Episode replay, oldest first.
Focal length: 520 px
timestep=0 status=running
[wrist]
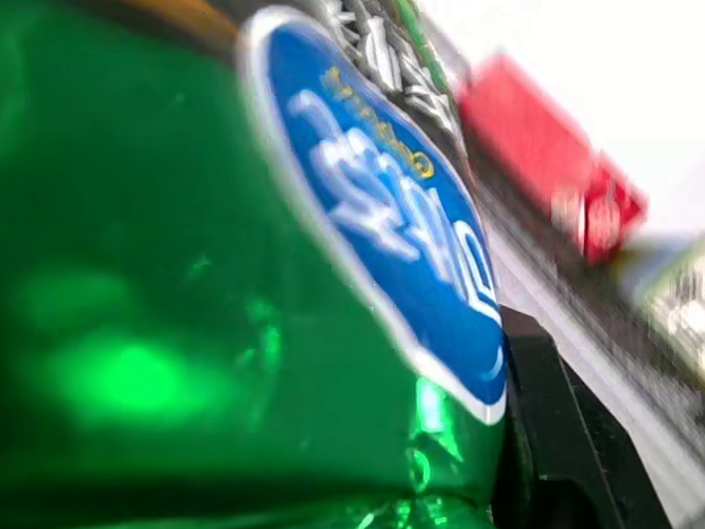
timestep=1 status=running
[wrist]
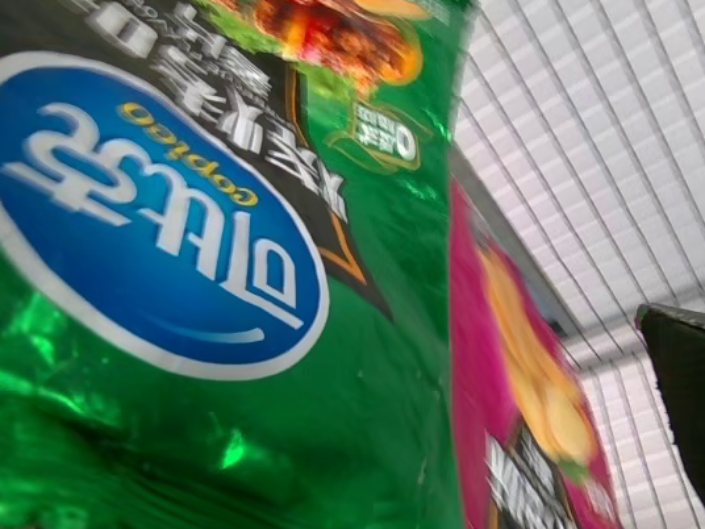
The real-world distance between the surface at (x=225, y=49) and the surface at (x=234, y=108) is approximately 2 cm.
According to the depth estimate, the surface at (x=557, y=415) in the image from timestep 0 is 6 cm from the camera.
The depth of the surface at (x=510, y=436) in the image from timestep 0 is 6 cm.
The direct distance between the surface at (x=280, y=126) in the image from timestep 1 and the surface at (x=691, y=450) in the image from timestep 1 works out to 9 cm.
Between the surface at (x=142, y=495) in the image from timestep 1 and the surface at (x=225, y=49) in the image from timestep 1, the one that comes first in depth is the surface at (x=142, y=495) in the image from timestep 1.
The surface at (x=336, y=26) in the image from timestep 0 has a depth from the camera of 8 cm.
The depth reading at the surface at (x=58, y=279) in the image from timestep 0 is 4 cm.
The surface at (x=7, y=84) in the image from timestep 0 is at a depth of 4 cm.
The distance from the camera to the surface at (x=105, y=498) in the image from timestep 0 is 4 cm.
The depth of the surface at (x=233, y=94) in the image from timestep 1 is 10 cm.
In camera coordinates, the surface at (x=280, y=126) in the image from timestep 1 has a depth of 10 cm.
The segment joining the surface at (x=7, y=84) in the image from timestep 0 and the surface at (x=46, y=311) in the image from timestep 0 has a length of 2 cm.
